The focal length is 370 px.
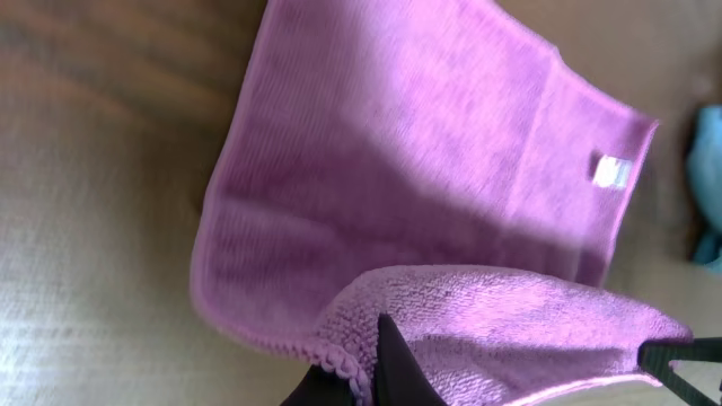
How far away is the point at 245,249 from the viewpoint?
0.491ft

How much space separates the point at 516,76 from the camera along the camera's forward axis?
23.1cm

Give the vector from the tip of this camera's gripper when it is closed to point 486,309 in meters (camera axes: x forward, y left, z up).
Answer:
(0.056, -0.052, -0.010)

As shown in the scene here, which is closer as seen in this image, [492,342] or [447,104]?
[492,342]

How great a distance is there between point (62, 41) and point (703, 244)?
0.619m

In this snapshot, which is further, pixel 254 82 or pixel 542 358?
pixel 542 358

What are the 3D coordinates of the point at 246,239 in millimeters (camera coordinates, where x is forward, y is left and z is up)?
(149, 48, -15)

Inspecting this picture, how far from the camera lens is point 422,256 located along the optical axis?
0.655 ft

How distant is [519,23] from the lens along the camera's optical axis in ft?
0.780

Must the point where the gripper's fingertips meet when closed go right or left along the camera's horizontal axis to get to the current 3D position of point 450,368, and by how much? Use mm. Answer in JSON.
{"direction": "right", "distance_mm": 34}

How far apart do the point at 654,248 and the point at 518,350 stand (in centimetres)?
33.1

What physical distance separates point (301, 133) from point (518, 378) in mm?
151

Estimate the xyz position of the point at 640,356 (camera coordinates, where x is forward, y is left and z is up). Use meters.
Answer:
(0.233, -0.178, -0.099)

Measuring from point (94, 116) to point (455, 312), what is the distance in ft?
0.475

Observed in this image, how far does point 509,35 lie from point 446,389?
201mm

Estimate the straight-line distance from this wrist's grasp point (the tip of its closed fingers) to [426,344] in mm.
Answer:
49

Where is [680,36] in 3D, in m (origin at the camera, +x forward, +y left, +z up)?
(0.383, -0.334, 0.176)

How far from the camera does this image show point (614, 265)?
0.348 m

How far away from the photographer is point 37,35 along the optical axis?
11.3 centimetres

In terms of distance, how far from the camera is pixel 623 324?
219mm

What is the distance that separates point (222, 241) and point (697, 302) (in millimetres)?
631

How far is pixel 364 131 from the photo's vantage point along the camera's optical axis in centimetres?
17.4

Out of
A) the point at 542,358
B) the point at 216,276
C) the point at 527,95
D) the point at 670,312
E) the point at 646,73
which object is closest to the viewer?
the point at 216,276

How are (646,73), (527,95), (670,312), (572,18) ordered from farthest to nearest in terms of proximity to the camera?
(670,312) > (646,73) > (572,18) > (527,95)

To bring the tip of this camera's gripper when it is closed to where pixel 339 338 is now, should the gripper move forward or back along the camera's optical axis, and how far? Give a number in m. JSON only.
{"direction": "back", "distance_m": 0.017}

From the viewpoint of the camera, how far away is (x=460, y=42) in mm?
202

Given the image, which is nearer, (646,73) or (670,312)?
(646,73)
